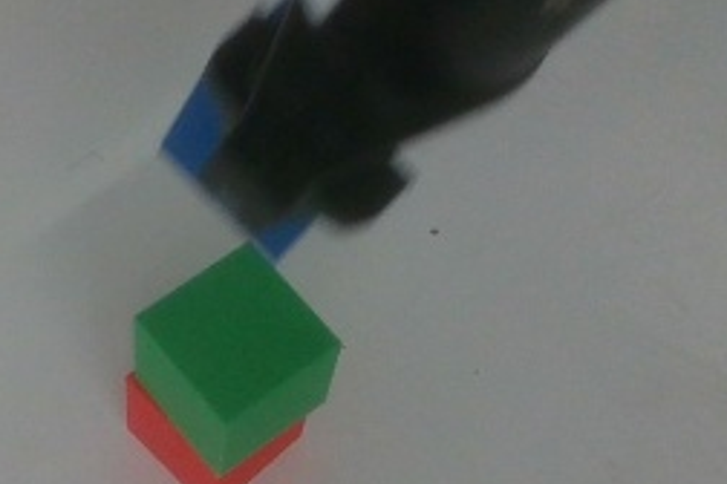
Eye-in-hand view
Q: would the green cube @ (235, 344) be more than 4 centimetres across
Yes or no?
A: yes
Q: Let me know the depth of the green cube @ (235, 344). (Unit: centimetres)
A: Its depth is about 41.5 centimetres.
